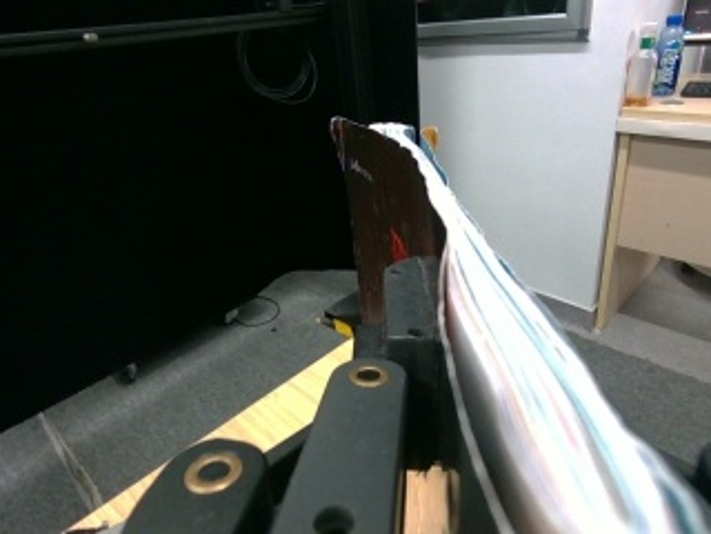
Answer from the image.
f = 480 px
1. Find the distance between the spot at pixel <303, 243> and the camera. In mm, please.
around 1915 mm
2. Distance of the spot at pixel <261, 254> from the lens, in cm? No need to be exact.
around 179 cm
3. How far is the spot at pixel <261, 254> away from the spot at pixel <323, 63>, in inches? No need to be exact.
around 27 in
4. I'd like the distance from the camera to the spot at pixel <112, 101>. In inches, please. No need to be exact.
around 49 in
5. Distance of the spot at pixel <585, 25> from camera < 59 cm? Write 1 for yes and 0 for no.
0
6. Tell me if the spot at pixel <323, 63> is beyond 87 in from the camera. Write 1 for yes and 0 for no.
0
